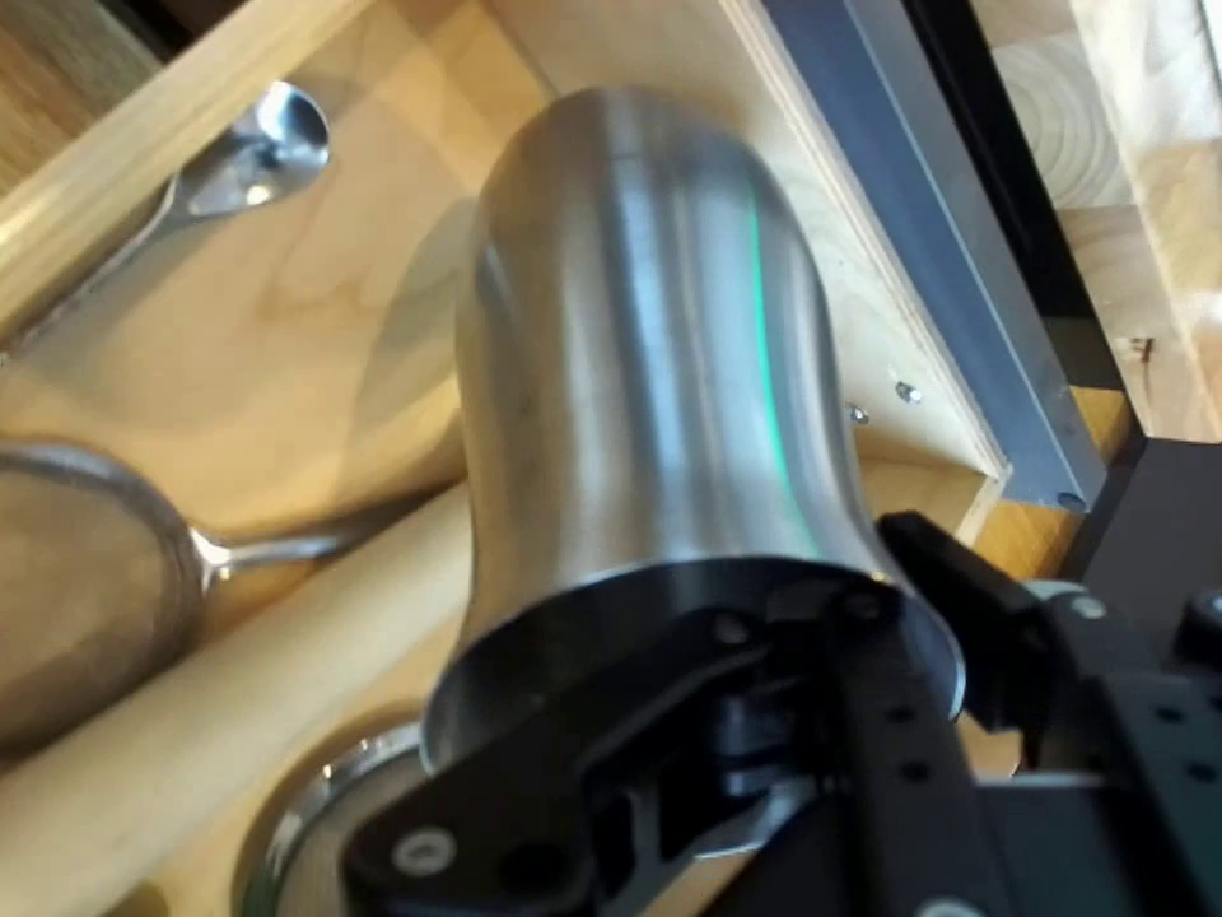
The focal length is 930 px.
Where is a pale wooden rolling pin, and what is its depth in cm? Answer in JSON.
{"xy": [43, 848], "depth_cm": 20.0}
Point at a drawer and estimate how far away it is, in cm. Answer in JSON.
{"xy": [247, 367], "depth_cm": 24.5}
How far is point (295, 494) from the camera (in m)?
0.258
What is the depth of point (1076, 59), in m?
0.261
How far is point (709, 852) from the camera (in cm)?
11.5
